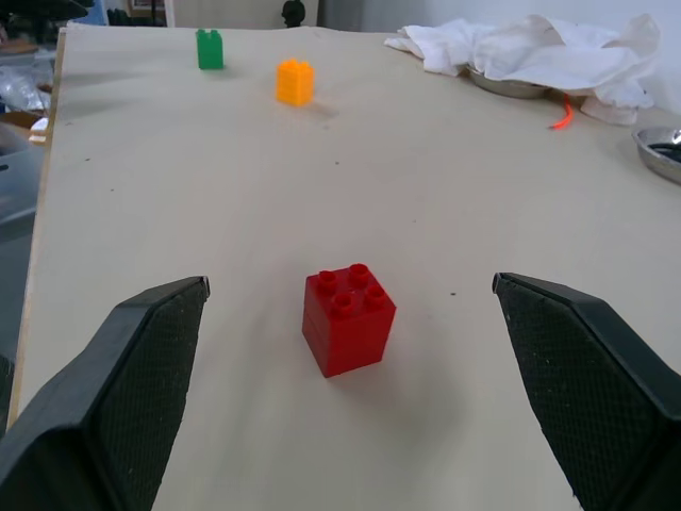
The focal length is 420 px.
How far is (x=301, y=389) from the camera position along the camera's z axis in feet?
0.584

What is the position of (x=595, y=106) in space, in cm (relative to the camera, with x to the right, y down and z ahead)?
(34.9, -19.4, 55.7)

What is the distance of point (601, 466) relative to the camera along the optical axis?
0.065 metres

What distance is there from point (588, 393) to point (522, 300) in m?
0.026

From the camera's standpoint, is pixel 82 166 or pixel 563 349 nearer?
pixel 563 349

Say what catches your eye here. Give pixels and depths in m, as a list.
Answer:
- red cube [349,318]: 0.166 m

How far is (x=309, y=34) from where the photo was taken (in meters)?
0.779

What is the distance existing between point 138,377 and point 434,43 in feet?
2.467

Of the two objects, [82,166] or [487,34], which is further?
[487,34]

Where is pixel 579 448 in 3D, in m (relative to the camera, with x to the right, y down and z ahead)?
(0.041, 0.033, 0.070)

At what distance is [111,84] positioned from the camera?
1.494ft

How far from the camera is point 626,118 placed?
539 millimetres

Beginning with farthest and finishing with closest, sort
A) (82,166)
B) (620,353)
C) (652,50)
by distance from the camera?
(652,50), (82,166), (620,353)

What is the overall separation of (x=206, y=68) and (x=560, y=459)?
0.569m

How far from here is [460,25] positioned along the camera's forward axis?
714 mm

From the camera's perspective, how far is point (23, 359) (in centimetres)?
17.6

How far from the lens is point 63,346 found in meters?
0.183

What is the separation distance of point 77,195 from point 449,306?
0.249m
